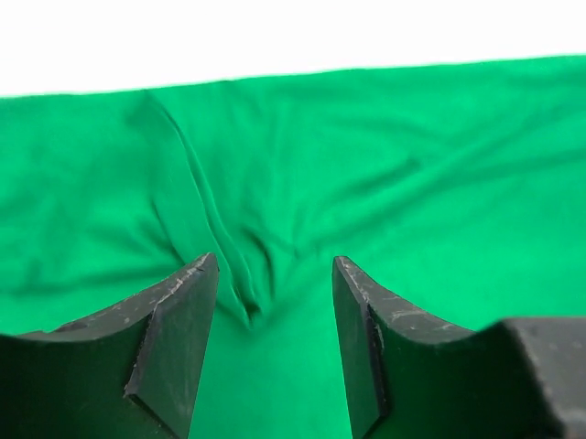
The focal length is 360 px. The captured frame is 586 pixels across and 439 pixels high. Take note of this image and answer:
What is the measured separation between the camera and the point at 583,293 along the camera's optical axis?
27.2cm

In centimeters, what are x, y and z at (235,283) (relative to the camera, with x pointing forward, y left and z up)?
(23.9, 3.3, -4.0)

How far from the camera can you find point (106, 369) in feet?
0.198

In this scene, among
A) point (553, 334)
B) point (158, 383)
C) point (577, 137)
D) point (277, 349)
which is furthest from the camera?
point (577, 137)

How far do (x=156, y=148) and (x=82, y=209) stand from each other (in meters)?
0.065

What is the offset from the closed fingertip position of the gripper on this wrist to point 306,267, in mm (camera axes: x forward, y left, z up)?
(99, -19, -14)

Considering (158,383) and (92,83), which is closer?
(158,383)

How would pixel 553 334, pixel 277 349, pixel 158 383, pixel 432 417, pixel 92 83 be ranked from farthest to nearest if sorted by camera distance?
pixel 92 83
pixel 277 349
pixel 158 383
pixel 432 417
pixel 553 334

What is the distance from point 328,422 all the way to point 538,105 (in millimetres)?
307

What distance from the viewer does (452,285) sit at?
26.0 cm

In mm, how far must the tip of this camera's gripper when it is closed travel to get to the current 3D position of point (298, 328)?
104

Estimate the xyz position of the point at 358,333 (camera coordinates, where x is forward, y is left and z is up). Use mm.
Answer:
(90, -18, -28)

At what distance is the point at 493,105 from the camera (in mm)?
299

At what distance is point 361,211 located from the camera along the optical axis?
26.4 centimetres

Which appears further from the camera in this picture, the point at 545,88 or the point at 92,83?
the point at 545,88

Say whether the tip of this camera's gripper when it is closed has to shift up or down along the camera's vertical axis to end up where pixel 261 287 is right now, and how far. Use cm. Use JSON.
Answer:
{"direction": "down", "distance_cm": 2.6}

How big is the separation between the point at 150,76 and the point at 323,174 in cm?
15.2

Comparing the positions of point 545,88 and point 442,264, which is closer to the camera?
point 442,264

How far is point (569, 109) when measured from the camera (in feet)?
1.012

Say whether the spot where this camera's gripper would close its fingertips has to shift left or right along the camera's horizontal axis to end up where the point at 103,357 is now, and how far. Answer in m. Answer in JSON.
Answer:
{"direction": "left", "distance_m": 0.025}

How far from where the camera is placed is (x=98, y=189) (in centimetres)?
24.5

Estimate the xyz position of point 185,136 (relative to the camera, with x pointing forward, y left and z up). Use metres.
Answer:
(0.262, 0.073, 0.063)

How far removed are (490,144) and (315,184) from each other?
0.151 metres

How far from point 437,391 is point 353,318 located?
4.6 cm

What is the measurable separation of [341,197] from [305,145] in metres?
0.048

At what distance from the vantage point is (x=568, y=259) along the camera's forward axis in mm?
277

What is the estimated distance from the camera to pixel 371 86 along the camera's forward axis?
28.9 cm
